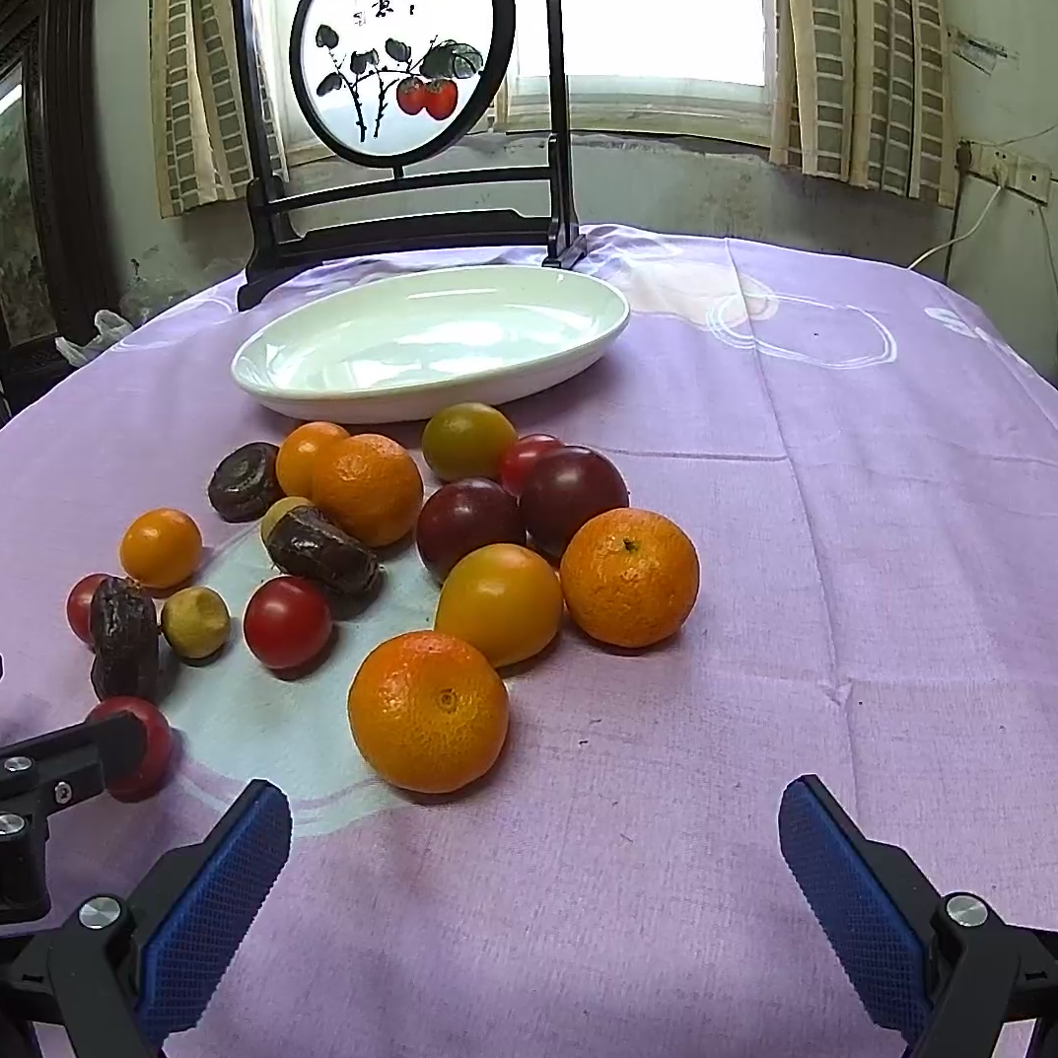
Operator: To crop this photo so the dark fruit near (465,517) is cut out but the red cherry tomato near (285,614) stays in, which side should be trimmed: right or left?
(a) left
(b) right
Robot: (b)
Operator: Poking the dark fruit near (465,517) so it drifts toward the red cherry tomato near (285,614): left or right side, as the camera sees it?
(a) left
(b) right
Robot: (b)
